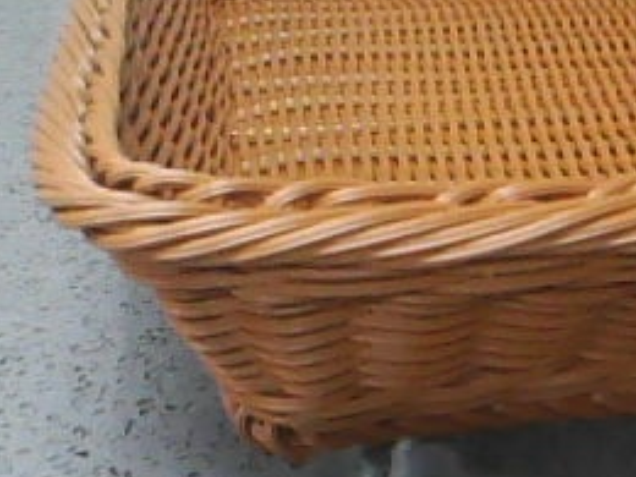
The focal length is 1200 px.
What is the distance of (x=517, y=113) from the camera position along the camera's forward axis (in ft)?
1.168

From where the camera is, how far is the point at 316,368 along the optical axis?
0.697 feet

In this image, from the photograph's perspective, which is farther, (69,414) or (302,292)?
(69,414)

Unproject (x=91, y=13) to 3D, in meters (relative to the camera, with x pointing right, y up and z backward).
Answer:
(-0.050, 0.050, -0.271)

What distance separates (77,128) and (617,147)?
0.174 meters

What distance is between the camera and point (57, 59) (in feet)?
0.790

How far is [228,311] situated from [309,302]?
0.016m

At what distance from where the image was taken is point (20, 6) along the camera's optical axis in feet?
1.603

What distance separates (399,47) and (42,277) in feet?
0.530

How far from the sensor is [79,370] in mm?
260

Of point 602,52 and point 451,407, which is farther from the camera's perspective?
point 602,52

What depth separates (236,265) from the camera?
181 mm

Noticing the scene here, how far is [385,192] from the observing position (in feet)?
0.607

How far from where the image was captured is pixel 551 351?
218 mm

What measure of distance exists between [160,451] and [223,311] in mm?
45

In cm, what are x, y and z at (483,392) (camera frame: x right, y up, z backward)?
(3.1, -2.9, -22.5)

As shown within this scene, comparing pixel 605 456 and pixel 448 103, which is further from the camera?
pixel 448 103

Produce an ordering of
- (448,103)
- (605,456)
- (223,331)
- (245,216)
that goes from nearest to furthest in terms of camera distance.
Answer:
1. (245,216)
2. (223,331)
3. (605,456)
4. (448,103)

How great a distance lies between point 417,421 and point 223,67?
0.183 meters

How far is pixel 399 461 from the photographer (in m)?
0.107

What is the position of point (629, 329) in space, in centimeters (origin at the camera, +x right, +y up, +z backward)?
(5.6, -1.6, -21.6)

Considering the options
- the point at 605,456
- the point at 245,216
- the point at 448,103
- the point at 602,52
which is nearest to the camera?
the point at 245,216
